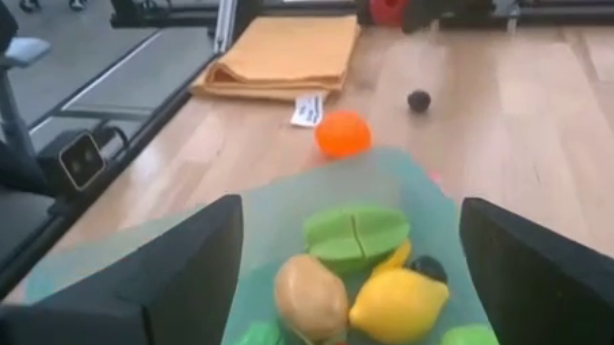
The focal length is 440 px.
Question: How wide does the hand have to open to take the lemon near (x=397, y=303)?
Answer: 4.6 cm

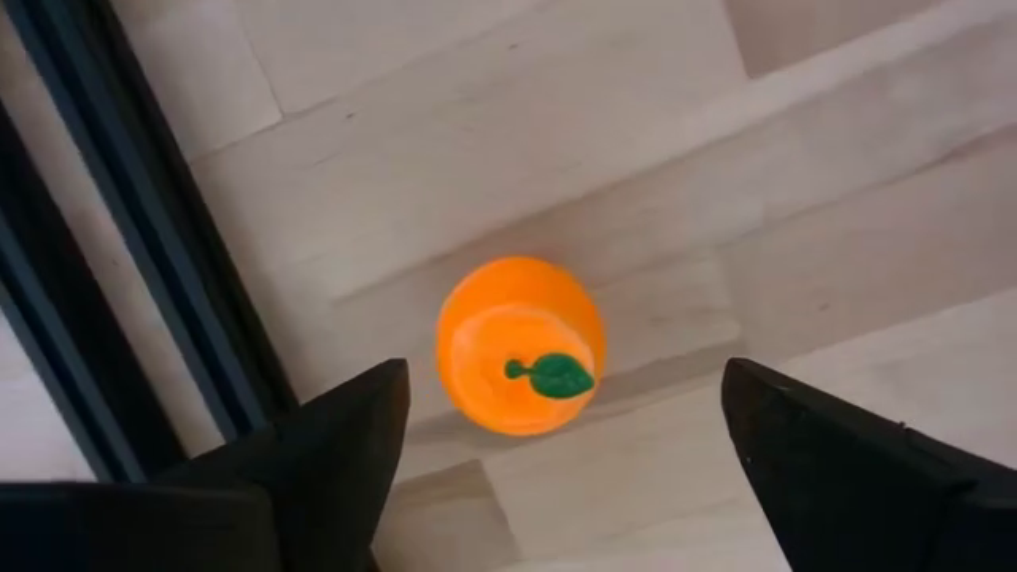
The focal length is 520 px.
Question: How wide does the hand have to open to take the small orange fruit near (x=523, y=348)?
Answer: 4.5 cm

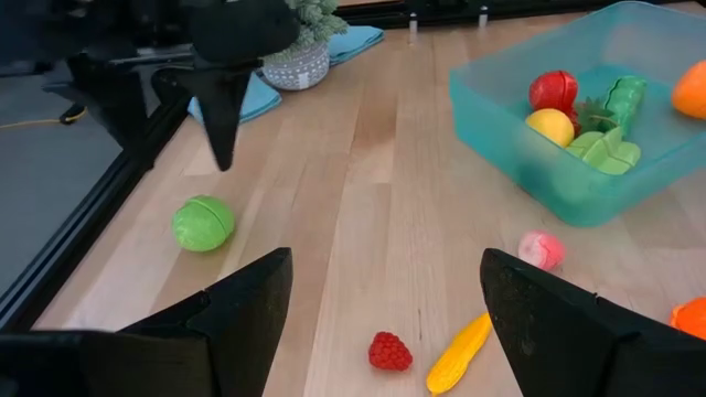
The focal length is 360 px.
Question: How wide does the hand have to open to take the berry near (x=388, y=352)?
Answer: 2.5 cm

